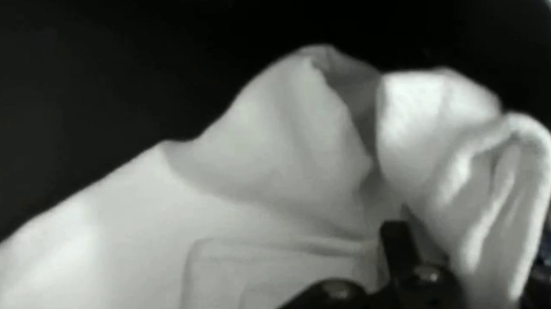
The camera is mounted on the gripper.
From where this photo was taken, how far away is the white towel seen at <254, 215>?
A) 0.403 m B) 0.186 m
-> B
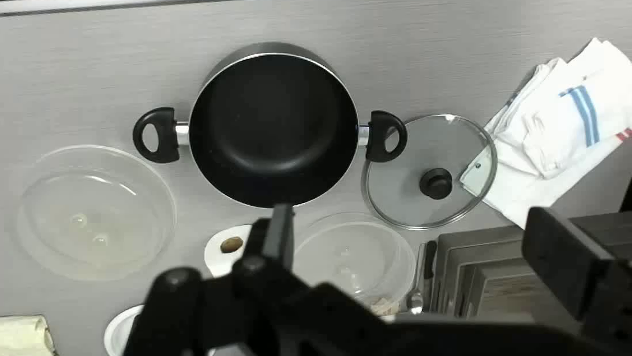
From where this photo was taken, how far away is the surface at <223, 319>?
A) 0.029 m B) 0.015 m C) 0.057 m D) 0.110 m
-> D
